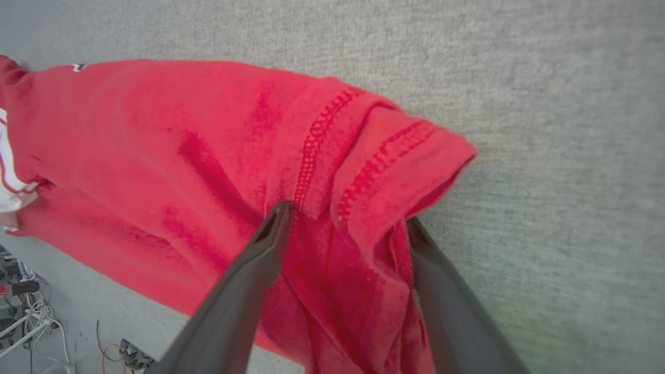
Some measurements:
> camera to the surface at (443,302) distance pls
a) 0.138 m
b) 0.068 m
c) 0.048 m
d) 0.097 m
b
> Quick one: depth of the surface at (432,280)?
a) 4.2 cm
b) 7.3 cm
b
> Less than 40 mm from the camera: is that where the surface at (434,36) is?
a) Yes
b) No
b
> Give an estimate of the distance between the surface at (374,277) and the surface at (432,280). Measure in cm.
2.4 cm
